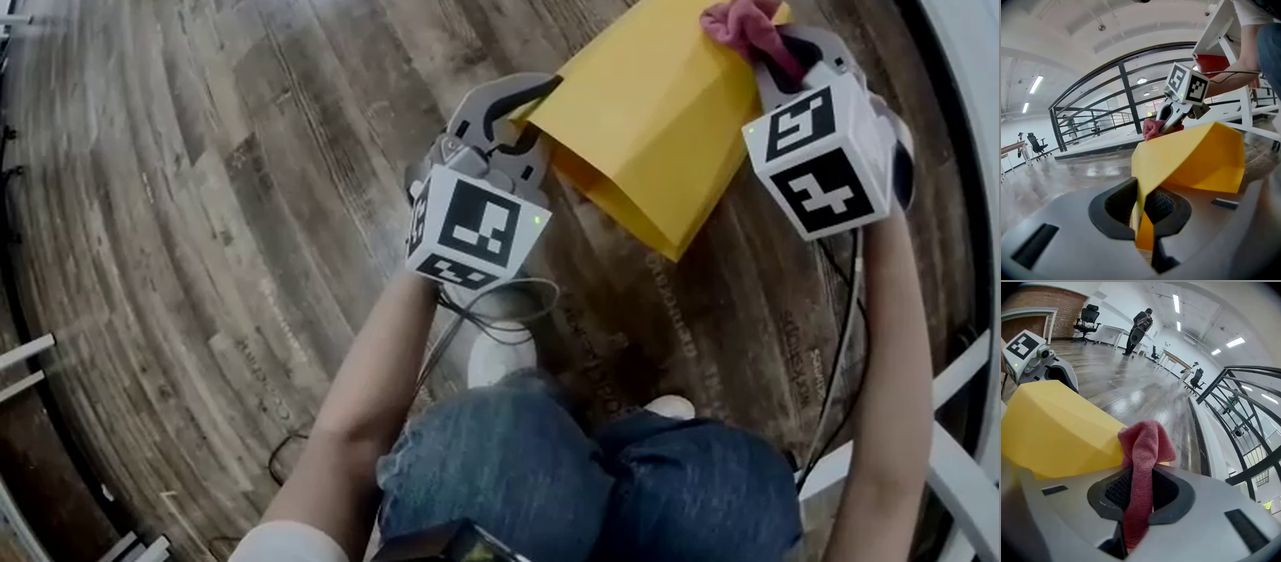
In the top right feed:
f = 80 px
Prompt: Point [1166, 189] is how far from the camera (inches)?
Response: Roughly 3 in from the viewpoint.

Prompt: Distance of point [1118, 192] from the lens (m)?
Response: Roughly 0.07 m.

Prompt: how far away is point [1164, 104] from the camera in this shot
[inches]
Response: 9 in, roughly.

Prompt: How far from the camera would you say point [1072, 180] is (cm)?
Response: I'd say 42 cm.

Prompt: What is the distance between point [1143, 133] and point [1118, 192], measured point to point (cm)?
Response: Roughly 20 cm in a straight line.

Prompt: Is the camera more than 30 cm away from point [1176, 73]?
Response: Nope

